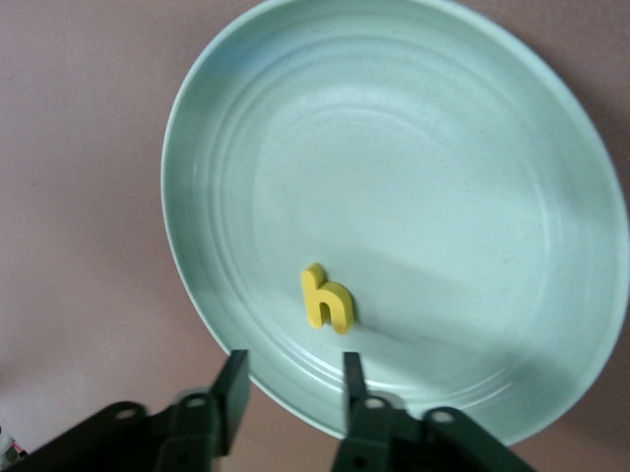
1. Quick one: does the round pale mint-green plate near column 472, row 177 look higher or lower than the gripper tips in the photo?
Higher
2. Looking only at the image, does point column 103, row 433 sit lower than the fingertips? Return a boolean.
True
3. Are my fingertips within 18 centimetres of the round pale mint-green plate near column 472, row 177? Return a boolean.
True
